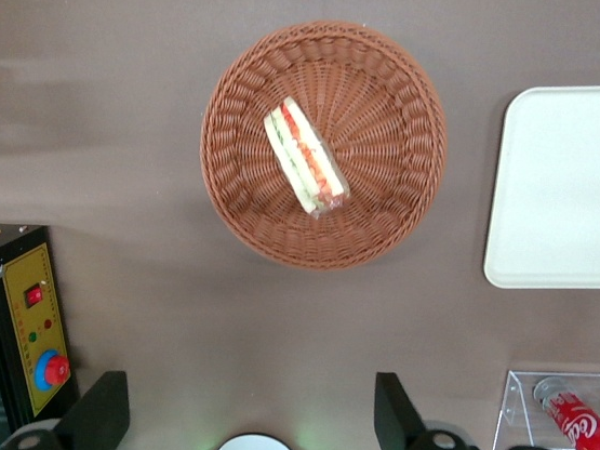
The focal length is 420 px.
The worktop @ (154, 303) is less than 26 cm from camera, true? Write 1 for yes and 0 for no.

0

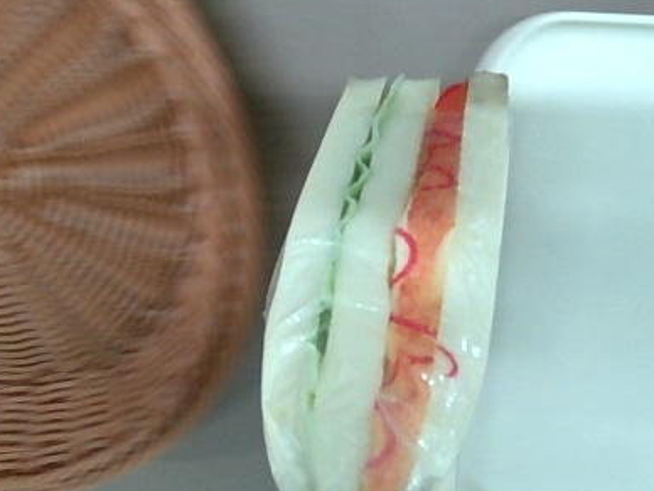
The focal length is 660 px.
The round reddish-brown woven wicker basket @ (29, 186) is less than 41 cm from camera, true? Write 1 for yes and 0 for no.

1

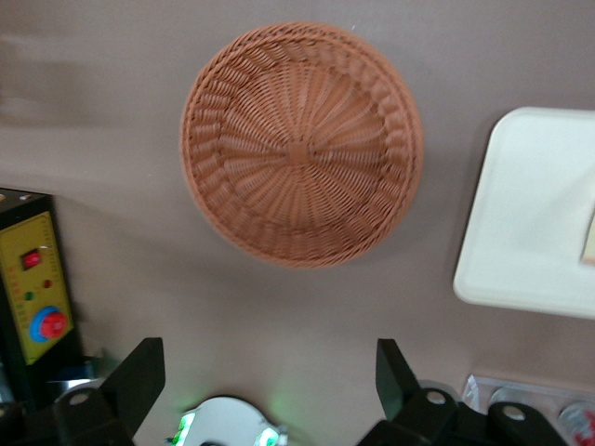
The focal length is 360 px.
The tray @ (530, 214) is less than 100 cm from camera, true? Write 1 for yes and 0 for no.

1

